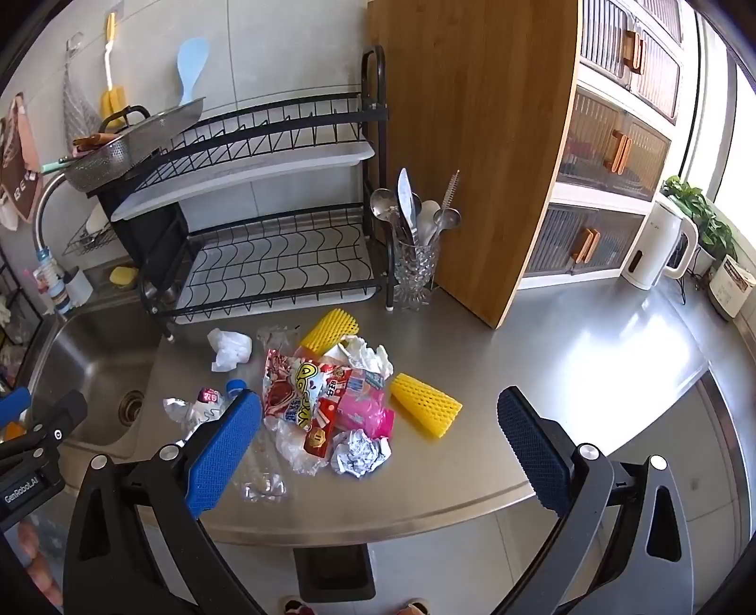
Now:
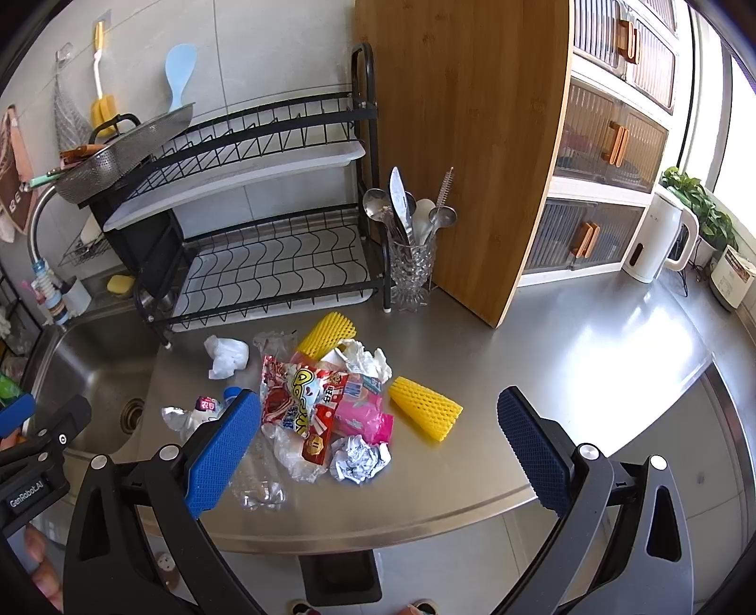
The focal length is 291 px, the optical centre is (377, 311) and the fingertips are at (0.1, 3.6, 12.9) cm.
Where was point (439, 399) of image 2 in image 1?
[439, 396]
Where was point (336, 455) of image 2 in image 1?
[337, 449]
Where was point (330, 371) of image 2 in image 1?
[333, 365]
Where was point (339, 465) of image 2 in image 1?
[340, 459]
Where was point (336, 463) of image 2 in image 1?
[337, 456]
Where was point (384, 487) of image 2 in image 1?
[383, 481]
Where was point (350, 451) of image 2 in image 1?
[351, 444]
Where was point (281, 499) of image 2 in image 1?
[281, 491]
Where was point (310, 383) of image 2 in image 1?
[313, 377]
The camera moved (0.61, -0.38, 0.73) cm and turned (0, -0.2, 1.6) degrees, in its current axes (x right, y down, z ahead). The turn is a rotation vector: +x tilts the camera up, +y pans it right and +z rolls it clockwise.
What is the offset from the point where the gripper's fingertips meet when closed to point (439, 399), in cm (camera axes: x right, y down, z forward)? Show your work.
Same point in image 1: (439, 396)
Lens distortion: small
Without the rotation = (439, 396) rotated by (0, 0.2, -1.6) degrees = (442, 394)
Shift in y = 394 - 399 = -5 px, too small to triangulate
Depth ≈ 32.8 cm
Right of the camera ≈ 7.3 cm
Down from the camera ≈ 10.4 cm
From the fingertips = (right, down, depth) - fingertips = (7.3, 10.4, 32.8) - (0.1, 3.6, 12.9) = (7.2, 6.8, 19.9) cm
Between the fingers? no
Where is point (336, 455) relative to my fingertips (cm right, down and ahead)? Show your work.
Same point in image 1: (337, 449)
Lens distortion: small
Without the rotation = (337, 449) rotated by (0, 0.2, -1.6) degrees = (342, 450)
Shift in x = 342 - 336 = 6 px, too small to triangulate
Depth ≈ 28.1 cm
Right of the camera ≈ -4.3 cm
Down from the camera ≈ 15.4 cm
From the fingertips = (right, down, depth) - fingertips = (-4.3, 15.4, 28.1) - (0.1, 3.6, 12.9) = (-4.4, 11.8, 15.2) cm
Between the fingers? no
